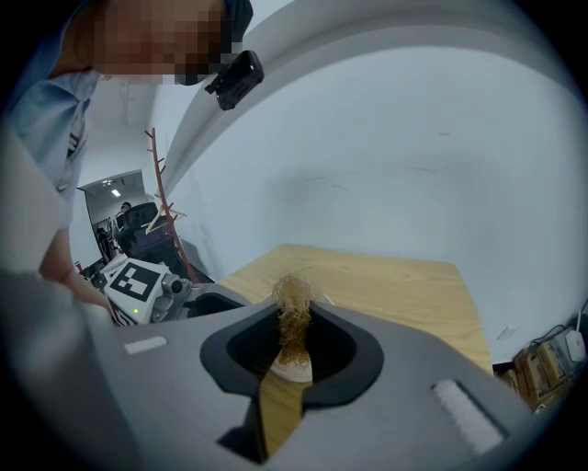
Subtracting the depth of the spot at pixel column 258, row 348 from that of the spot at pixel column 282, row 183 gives 41.5 cm.
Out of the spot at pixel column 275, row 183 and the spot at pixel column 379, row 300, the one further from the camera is the spot at pixel column 275, row 183.
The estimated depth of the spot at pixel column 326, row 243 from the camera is 47.1 cm.
